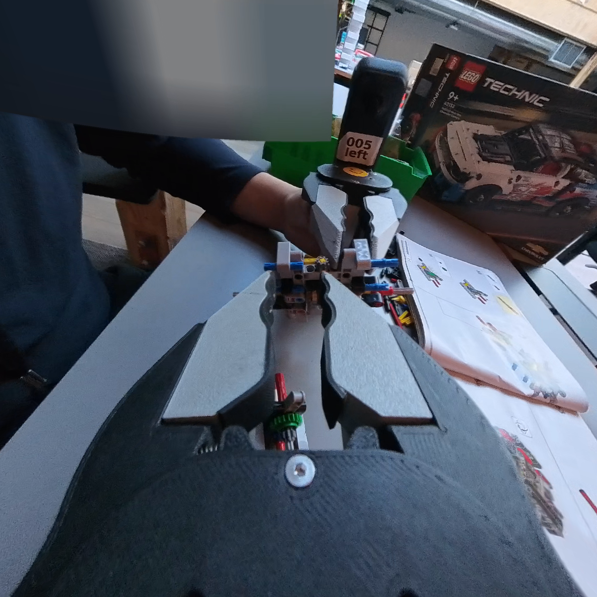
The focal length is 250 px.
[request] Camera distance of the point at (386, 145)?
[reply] 570mm
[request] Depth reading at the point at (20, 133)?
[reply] 157mm
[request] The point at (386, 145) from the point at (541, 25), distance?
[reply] 7332mm
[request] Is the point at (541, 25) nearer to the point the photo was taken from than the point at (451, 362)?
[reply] No
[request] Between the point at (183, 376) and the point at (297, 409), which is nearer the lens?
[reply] The point at (183, 376)
